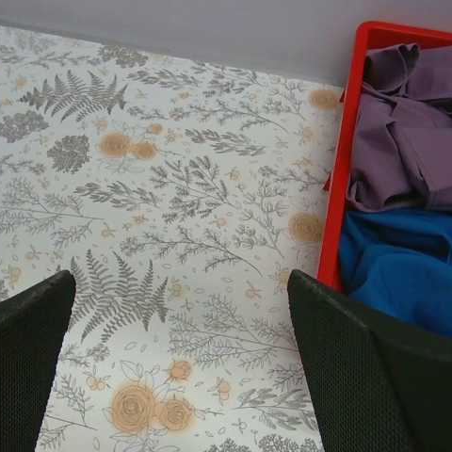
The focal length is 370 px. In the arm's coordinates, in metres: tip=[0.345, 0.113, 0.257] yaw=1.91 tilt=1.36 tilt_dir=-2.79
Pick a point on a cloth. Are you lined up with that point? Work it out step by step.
Cloth: at (418, 146)
Where the gripper would land if lowered vertically: (192, 364)
Error right in the picture ≈ 0.212 m
Error up in the picture ≈ 0.173 m
Picture right, in the arm's axes = (cos(yaw), sin(yaw)) = (cos(1.91), sin(1.91)) = (-0.333, 0.943)
Picture up, in the arm's axes = (-sin(yaw), cos(yaw)) = (-0.943, -0.333)
Move = error right · picture right + error up · picture up = 0.212 · (-0.333, 0.943) + 0.173 · (-0.943, -0.333) = (-0.234, 0.142) m
New position = tip + move = (0.345, 0.113) + (-0.234, 0.142) = (0.111, 0.255) m
Distance to move = √((-0.234)² + 0.142²) = 0.274 m
Lined up (within 0.02 m)? 0.274 ≥ 0.02, so no
